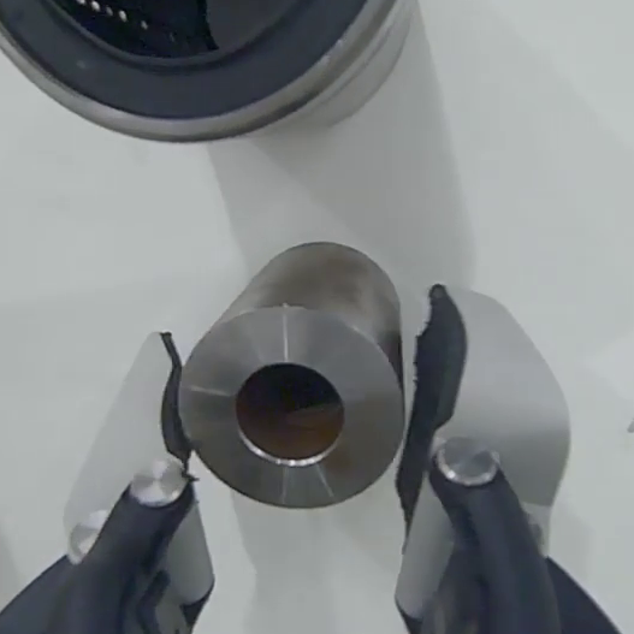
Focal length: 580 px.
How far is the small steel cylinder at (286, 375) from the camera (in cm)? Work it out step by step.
Physical span ≈ 3.4 cm
Endpoints: (182, 375), (402, 375)
Span in the image = 402 − 182 = 220 px
Depth = focal length × physical span / span in the image = 580 × 3.4 / 220 = 9.0 cm
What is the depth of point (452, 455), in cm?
8.7
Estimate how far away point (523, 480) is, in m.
0.091
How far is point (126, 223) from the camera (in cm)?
13.6
